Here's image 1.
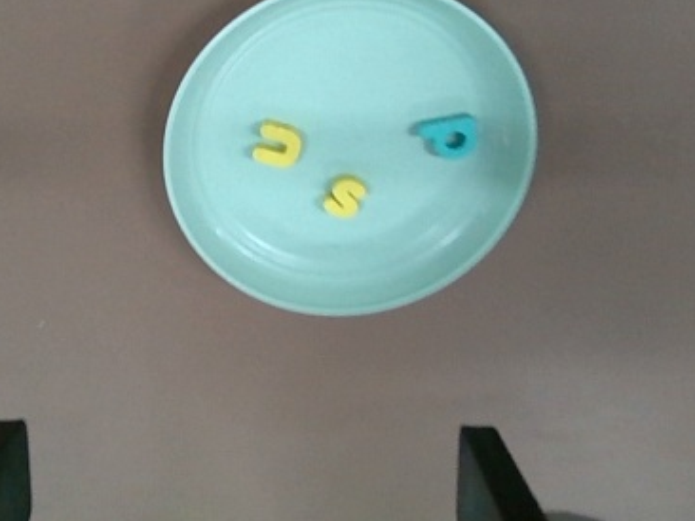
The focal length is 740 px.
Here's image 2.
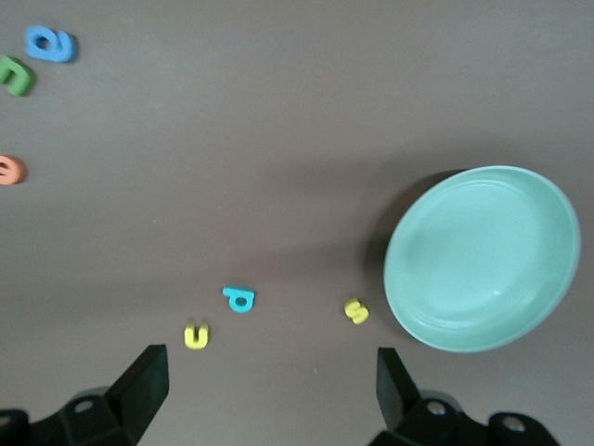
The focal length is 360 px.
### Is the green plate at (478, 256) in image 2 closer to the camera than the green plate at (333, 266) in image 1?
Yep.

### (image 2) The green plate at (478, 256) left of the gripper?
Nope.

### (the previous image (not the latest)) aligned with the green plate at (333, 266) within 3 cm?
Nope.

